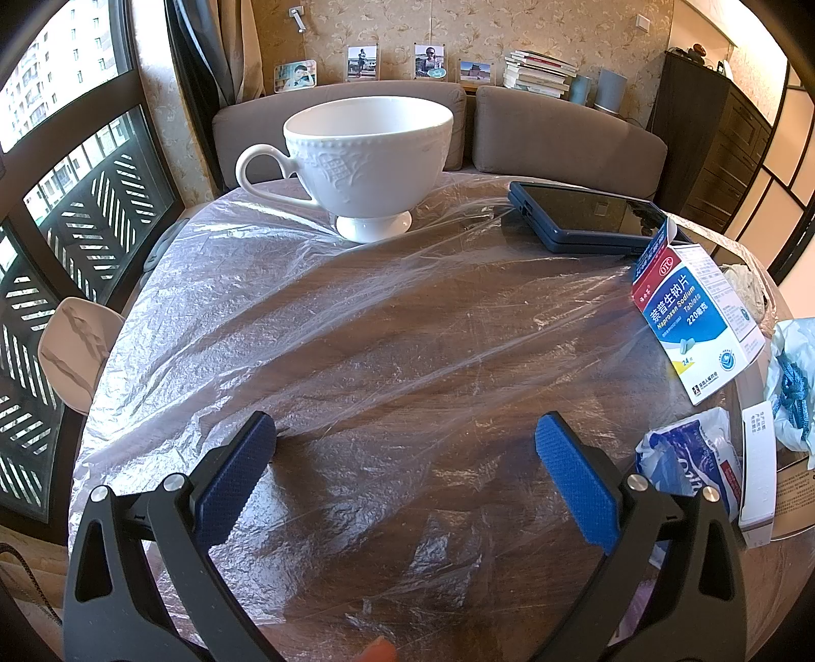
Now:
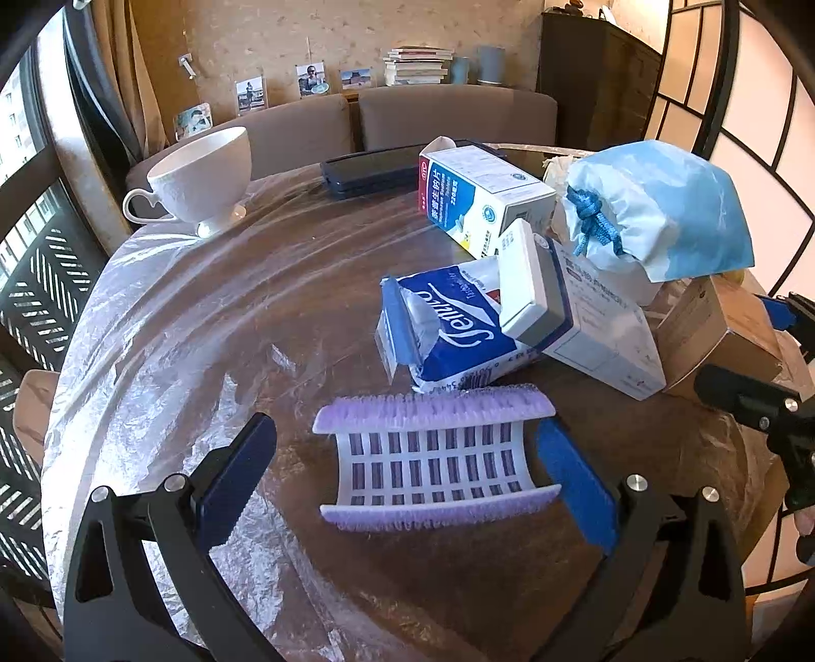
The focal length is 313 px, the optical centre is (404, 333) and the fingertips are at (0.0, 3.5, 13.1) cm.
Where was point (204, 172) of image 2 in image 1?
[391, 157]
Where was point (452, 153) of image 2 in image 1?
[692, 255]
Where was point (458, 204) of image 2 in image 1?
[695, 327]
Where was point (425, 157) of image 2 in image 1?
[673, 252]
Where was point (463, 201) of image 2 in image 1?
[704, 328]
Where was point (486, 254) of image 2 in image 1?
[701, 392]
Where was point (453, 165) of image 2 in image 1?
[702, 279]
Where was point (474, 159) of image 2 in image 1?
[712, 273]
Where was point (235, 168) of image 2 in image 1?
[431, 165]
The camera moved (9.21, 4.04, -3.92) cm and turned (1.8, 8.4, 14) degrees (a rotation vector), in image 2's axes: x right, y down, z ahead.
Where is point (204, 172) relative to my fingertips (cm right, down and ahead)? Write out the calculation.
Same point in image 1: (391, 157)
Lens distortion: too large to triangulate
Depth by eye ≈ 15.4 cm
Right of the camera ≈ -13.1 cm
Down from the camera ≈ -10.5 cm
Offset = (right, down, depth) - fingertips = (-13.1, -10.5, 15.4) - (0.0, 3.5, 13.1) = (-13.1, -14.0, 2.3) cm
Is that point where the fingertips would close? no
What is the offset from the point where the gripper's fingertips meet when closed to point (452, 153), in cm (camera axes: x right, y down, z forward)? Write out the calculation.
Same point in image 1: (692, 255)
Lens distortion: too large to triangulate
Depth by eye ≈ 17.0 cm
Right of the camera ≈ 3.0 cm
Down from the camera ≈ -11.2 cm
Offset = (right, down, depth) - fingertips = (3.0, -11.2, 17.0) - (0.0, 3.5, 13.1) = (3.0, -14.7, 3.9) cm
Is that point where the fingertips would close? no
